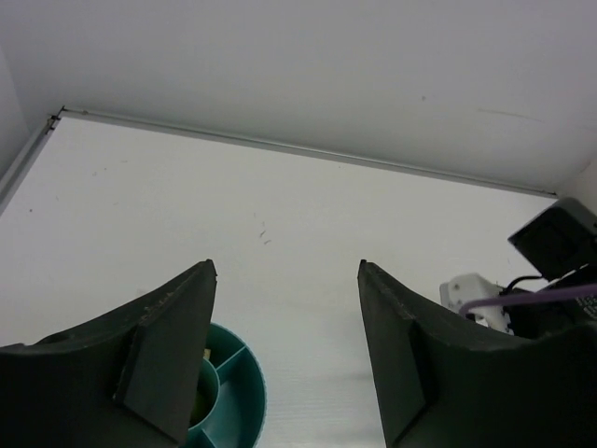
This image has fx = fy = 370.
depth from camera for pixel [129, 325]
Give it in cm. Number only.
8

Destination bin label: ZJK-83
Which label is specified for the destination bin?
ZJK-83

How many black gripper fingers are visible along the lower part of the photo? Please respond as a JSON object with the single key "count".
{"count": 2}

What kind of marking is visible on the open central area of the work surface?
Small, faint dark scuffs

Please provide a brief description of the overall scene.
The photo shows a mostly empty white surface with a plain pale wall or panel behind it. Two black gripper fingers extend into the lower part of the view, with a teal, rounded, divided container partly hidden behind the left one. At the right edge are a dark object, a small white part and a pinkish-purple strip.

